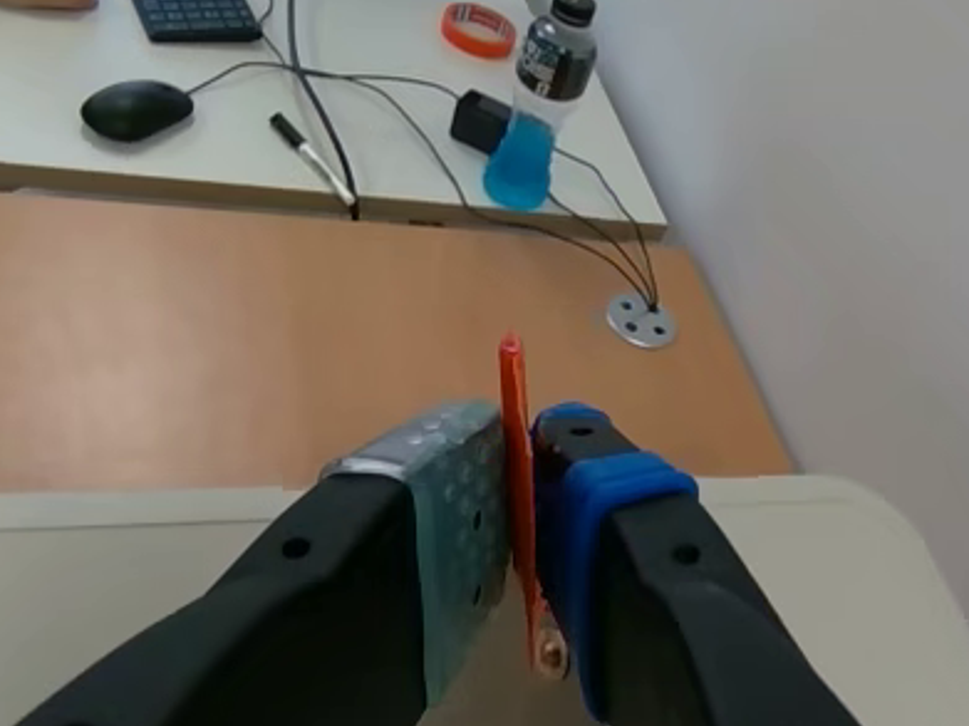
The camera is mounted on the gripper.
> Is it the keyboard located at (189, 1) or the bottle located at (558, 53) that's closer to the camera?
Looks like the bottle.
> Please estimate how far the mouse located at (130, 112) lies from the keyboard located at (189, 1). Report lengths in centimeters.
Roughly 22.3 centimeters.
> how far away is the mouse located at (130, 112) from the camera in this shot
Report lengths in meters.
The depth is 0.864 meters.
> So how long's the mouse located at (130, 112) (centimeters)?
I make the mouse located at (130, 112) about 9.3 centimeters.
